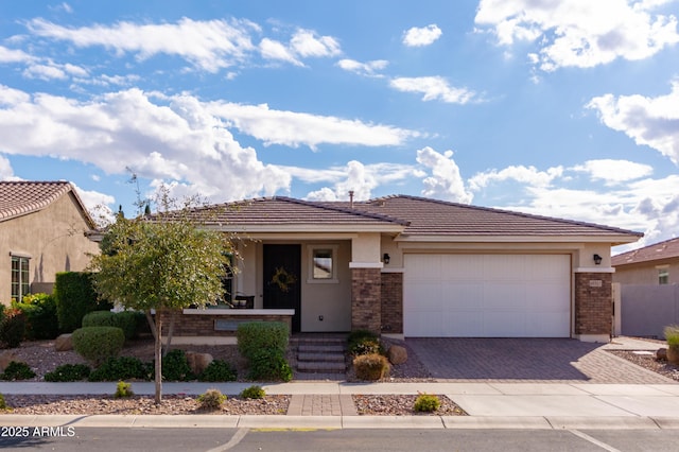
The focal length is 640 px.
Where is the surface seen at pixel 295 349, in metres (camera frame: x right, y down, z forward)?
(-0.98, 2.76, 14.28)

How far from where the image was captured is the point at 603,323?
1680 cm

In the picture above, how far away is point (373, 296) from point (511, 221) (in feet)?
17.7

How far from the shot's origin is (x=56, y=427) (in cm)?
893

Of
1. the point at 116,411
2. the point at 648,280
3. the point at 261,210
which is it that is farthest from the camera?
the point at 648,280

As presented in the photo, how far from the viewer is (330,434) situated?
873cm

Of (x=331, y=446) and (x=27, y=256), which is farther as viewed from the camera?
(x=27, y=256)

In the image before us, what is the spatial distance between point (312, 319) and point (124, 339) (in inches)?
201

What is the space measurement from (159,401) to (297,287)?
723 cm

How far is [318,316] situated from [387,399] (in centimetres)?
632

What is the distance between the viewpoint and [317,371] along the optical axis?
43.0 feet

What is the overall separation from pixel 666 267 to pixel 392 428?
65.4 ft

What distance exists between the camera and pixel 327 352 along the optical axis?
46.3 feet

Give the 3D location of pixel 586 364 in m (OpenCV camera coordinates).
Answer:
(5.43, 3.05, 14.06)

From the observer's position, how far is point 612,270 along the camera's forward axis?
16906 mm

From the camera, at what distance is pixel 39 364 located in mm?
13258

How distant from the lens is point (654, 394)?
11.5 m

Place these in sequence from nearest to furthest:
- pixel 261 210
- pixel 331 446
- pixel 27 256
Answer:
pixel 331 446
pixel 261 210
pixel 27 256

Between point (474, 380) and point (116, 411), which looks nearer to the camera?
point (116, 411)

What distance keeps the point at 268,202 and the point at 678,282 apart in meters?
16.3

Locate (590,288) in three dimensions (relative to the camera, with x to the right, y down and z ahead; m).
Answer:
(6.60, 1.63, 16.81)

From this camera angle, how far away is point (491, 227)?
1712 centimetres

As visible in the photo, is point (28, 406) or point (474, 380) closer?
point (28, 406)
